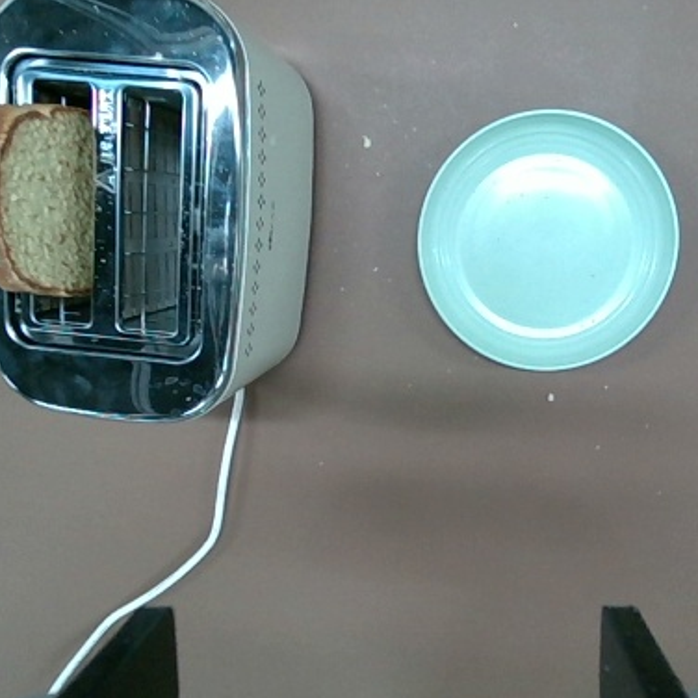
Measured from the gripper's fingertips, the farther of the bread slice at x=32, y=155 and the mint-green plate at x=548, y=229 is the mint-green plate.
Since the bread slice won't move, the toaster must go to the left in the image to meet it.
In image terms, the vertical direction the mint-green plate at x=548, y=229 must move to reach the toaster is up.
